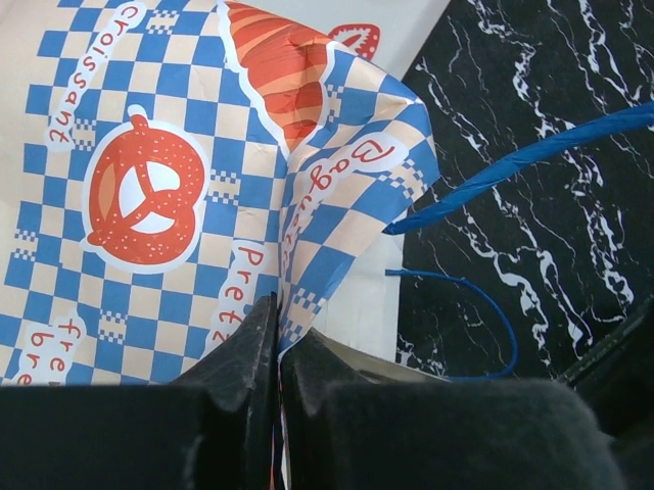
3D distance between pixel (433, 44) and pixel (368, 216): 0.410m.
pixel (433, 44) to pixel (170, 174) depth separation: 0.299m.
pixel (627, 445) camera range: 0.196m.
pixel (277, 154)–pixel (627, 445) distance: 0.190m.
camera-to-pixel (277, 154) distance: 0.151m.
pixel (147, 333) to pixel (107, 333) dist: 0.017m.
